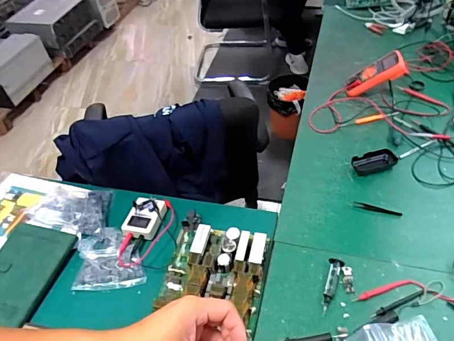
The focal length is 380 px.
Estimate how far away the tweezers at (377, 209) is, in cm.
86.5
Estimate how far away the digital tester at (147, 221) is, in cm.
86.9
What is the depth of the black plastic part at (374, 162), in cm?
94.4
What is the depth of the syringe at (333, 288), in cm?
73.3
